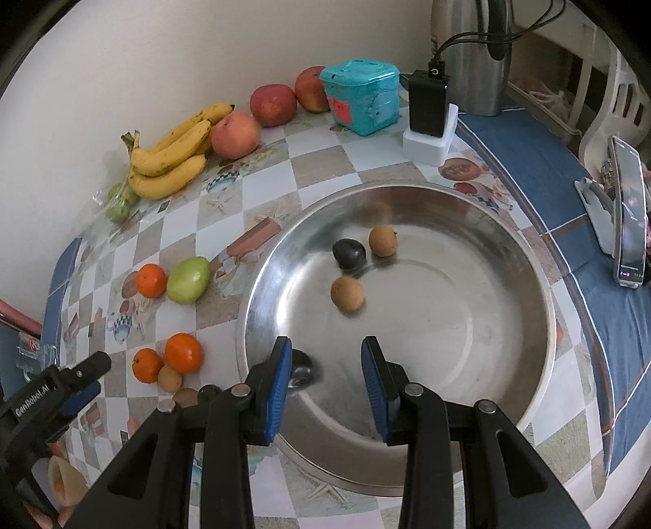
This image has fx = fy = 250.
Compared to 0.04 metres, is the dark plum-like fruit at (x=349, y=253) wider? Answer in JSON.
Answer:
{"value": false}
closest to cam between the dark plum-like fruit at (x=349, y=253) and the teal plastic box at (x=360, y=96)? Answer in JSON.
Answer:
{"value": "dark plum-like fruit"}
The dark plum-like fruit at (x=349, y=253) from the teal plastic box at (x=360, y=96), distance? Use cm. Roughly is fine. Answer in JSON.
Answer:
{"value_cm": 19}
